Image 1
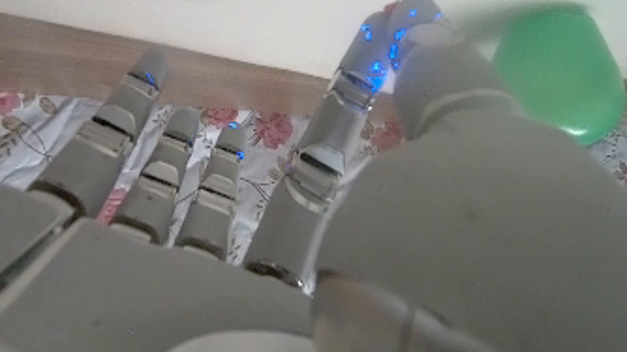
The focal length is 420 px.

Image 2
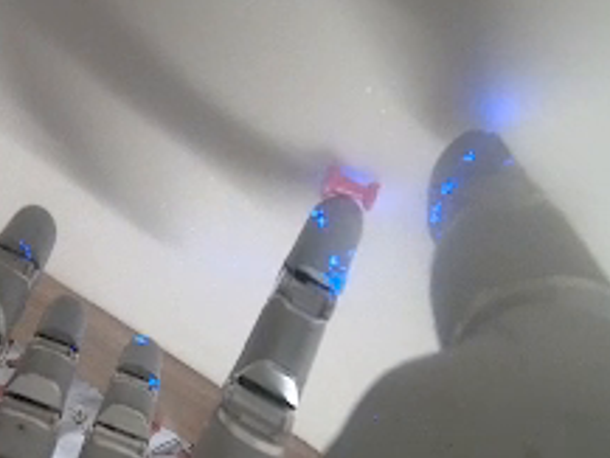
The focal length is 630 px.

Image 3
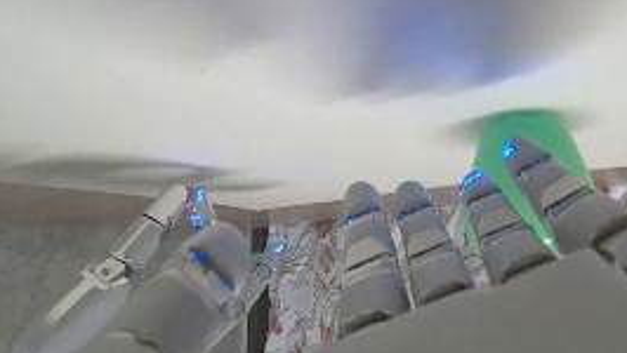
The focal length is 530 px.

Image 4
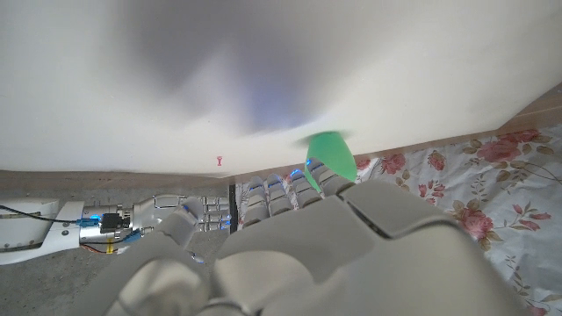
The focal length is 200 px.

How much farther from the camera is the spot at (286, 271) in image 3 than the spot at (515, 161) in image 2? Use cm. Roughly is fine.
90
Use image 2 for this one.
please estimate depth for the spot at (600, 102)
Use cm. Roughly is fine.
14
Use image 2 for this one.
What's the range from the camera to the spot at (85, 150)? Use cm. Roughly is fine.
20
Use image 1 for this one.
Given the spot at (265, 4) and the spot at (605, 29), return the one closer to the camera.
spot at (265, 4)
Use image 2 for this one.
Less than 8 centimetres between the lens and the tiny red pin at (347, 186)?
Nope.
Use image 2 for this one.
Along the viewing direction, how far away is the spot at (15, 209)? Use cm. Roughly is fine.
26
